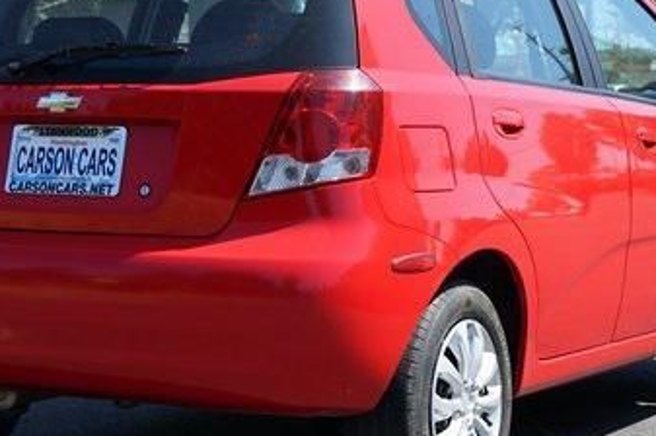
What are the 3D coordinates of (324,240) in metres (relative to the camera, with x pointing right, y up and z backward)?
(-0.01, -0.06, -4.80)

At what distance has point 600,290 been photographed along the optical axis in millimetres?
6004

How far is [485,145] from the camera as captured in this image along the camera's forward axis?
534 centimetres

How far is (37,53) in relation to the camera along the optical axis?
5.29 meters

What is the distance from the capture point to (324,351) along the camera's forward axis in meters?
4.77

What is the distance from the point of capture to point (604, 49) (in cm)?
640

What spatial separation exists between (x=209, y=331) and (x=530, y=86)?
1481mm

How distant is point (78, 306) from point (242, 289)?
46cm

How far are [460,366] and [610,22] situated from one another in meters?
1.84

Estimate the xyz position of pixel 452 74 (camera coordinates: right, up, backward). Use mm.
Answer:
(352, 405, -5314)

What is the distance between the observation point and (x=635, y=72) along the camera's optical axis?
21.7 feet

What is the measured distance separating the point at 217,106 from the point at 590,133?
60.3 inches

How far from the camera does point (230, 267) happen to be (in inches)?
189

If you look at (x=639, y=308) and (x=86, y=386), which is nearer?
(x=86, y=386)

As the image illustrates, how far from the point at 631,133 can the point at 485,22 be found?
2.88 ft

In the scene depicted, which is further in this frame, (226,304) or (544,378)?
(544,378)

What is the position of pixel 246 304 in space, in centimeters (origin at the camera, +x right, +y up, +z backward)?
(-21, -22, -477)

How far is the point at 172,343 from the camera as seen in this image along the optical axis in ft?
15.9

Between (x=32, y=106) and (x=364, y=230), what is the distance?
1.01 meters

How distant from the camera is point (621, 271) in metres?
6.15

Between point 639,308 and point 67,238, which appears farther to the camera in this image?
point 639,308
